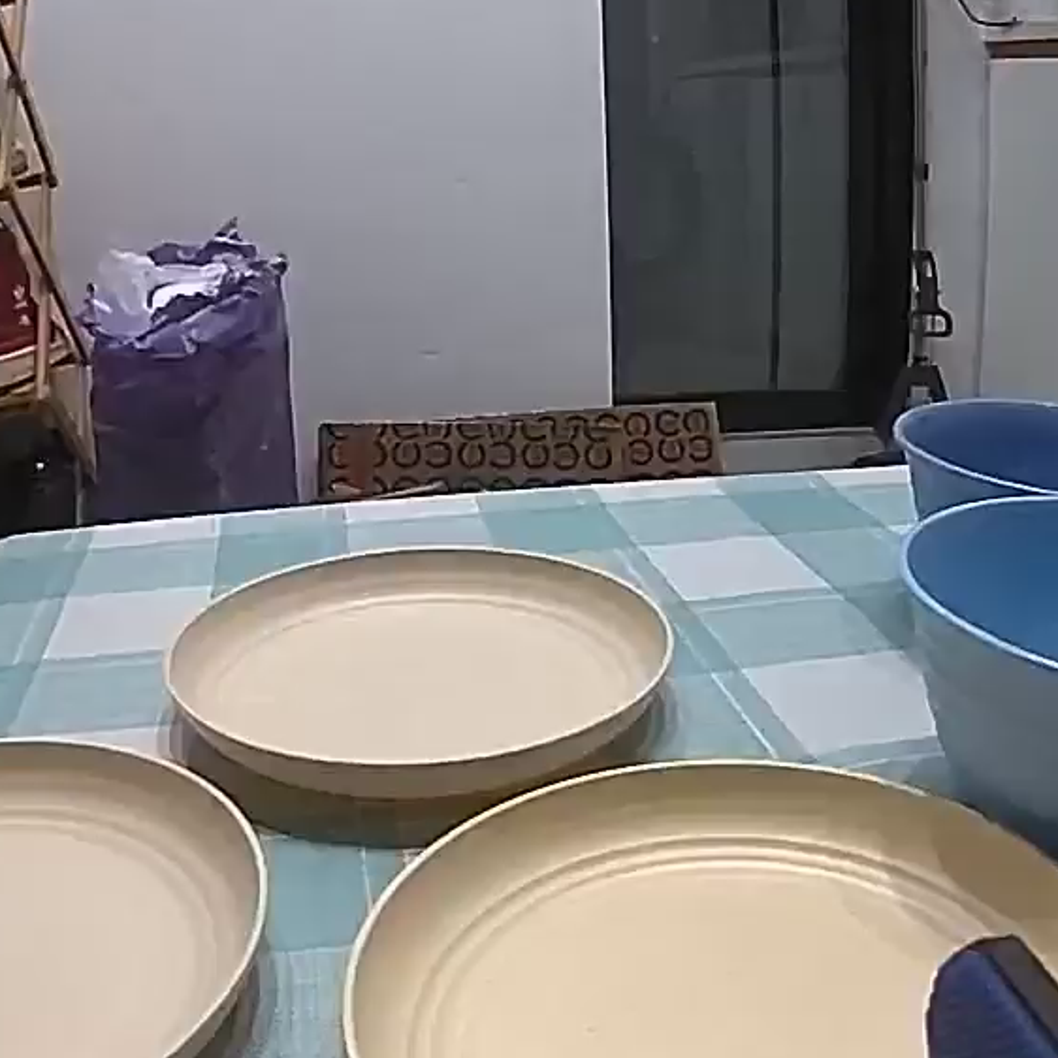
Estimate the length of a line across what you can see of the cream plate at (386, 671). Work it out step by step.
True size ≈ 19.5 cm
Edges: (166, 673), (663, 673)
Size in the image = 663 − 166 = 497 px
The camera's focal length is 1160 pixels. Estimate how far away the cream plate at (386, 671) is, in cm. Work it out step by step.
Depth = focal length × true size ÷ size in the image = 1160 × 19.5 ÷ 497 = 45.5 cm
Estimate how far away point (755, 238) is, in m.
2.036
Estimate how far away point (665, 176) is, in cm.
197.3
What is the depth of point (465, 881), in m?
0.317
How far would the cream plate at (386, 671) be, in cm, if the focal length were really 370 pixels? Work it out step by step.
Depth = focal length × true size ÷ size in the image = 370 × 19.5 ÷ 497 = 14.5 cm
